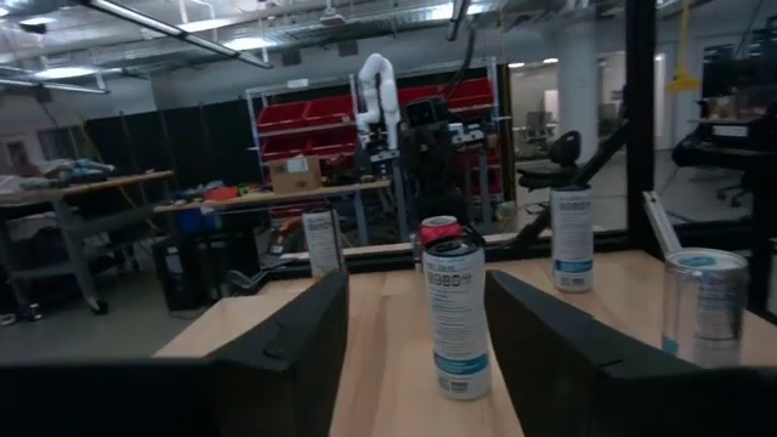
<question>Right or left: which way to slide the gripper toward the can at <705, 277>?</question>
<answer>right</answer>
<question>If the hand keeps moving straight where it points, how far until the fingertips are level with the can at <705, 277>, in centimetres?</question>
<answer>17.7</answer>
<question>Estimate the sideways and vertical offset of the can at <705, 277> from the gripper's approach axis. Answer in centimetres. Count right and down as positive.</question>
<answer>(23.7, 9.0)</answer>
